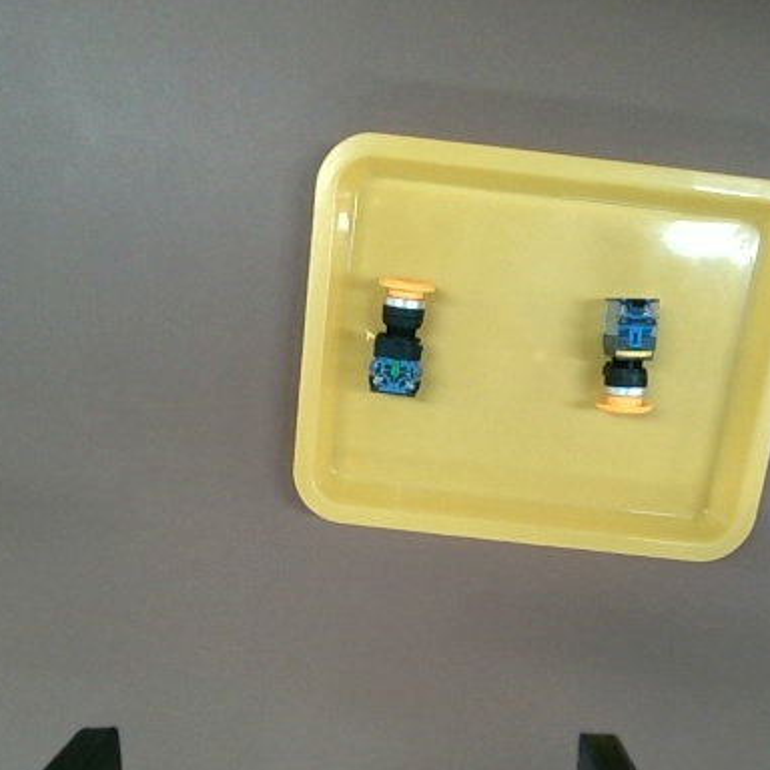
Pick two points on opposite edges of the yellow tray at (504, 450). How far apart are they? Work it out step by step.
Physical size: about 26.6 cm
Opposite edges: (529, 543), (572, 156)
Apparent size = sqrt((572 - 529)^2 + (543 - 156)^2) = 389 px
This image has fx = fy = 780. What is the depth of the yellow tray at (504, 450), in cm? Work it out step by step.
Distance = focal length * physical size / apparent size = 780 * 26.6 / 389 = 53.3 cm
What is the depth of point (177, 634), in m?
0.608
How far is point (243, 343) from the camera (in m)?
0.557
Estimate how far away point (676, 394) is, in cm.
56.2
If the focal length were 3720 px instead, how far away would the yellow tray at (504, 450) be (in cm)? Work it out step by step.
Distance = focal length * physical size / apparent size = 3720 * 26.6 / 389 = 254.4 cm
